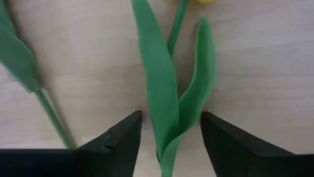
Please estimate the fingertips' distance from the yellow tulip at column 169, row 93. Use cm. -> approx. 2.8 centimetres
